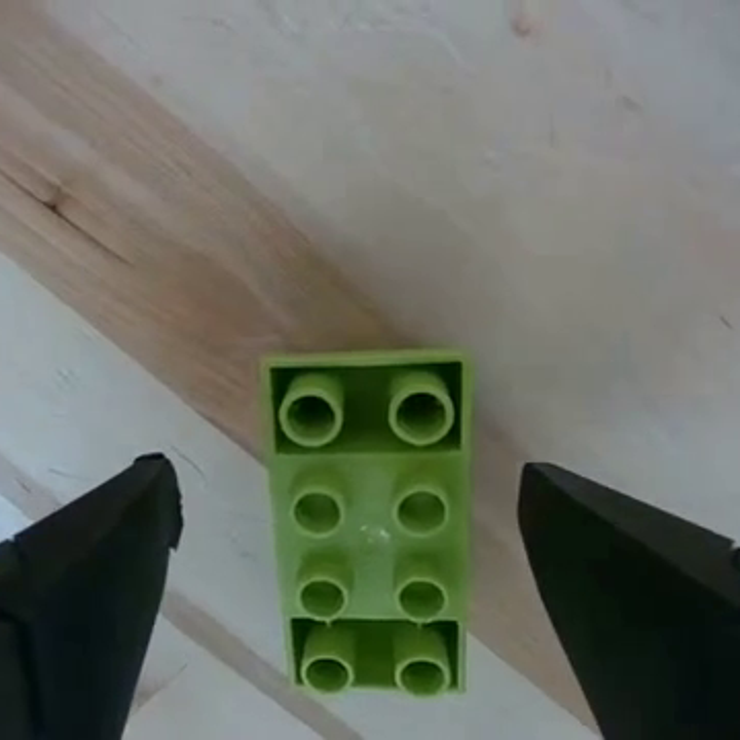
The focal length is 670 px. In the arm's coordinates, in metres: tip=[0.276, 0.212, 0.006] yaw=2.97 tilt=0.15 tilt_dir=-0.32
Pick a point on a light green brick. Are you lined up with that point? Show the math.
Light green brick: pixel (366, 523)
Where the gripper would land: (350, 486)
Error right in the picture: about 0.004 m
Error up in the picture: about -0.005 m
Picture right, in the arm's axes = (cos(yaw), sin(yaw)) = (cos(2.97), sin(2.97)) = (-0.985, 0.171)
Picture up, in the arm's axes = (-sin(yaw), cos(yaw)) = (-0.171, -0.985)
Move = error right * picture right + error up * picture up = 0.004 * (-0.985, 0.171) + (-0.005) * (-0.171, -0.985) = (-0.003, 0.006) m
Goal = tip + move = (0.276, 0.212) + (-0.003, 0.006) = (0.273, 0.218) m
Length of the move = sqrt((-0.003)^2 + 0.006^2) = 0.007 m
Lined up (within 0.02 m)? 0.007 < 0.02, so yes
